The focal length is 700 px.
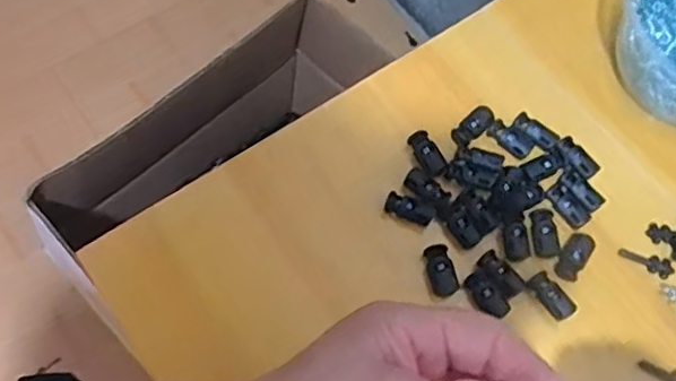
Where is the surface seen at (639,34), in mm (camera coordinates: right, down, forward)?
(177, -92, 429)

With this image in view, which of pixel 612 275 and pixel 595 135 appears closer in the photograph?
pixel 612 275

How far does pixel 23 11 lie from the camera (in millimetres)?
1075

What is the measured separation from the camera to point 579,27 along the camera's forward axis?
18.41 inches

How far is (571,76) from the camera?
0.454 m

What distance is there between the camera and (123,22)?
1073 millimetres

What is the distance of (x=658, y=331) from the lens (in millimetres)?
380

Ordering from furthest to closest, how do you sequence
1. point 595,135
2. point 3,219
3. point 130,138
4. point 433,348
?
point 3,219 > point 130,138 > point 595,135 > point 433,348

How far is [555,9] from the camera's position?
0.473 metres

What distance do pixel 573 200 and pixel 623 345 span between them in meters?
0.083

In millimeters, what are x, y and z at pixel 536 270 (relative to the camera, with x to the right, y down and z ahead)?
(108, 44, 386)

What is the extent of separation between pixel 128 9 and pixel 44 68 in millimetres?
159

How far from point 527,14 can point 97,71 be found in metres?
0.760

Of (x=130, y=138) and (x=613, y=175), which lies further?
(x=130, y=138)

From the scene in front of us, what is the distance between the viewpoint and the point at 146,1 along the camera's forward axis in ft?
3.593

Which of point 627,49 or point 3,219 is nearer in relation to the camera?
point 627,49

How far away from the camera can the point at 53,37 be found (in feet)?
3.464

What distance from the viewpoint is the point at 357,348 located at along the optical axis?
248 millimetres

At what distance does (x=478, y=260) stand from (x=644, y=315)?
3.65 inches

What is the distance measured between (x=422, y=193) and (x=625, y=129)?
0.139 metres

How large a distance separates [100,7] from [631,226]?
920 mm

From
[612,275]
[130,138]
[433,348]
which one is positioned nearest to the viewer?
[433,348]

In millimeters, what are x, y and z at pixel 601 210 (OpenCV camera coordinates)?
(148, 12, 404)
